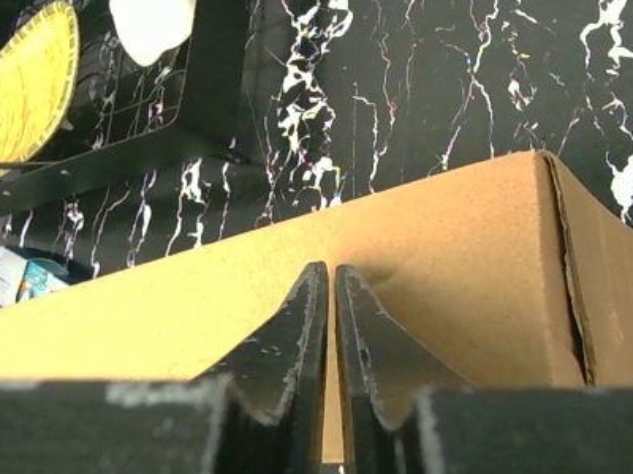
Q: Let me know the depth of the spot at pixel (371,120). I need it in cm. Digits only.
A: 39.7
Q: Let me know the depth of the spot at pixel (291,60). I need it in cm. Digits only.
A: 45.8
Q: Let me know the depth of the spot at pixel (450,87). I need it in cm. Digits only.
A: 36.6
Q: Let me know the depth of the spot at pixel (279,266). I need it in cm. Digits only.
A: 16.7
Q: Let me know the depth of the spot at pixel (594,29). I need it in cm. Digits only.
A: 31.9
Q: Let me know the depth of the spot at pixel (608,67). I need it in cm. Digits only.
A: 31.0
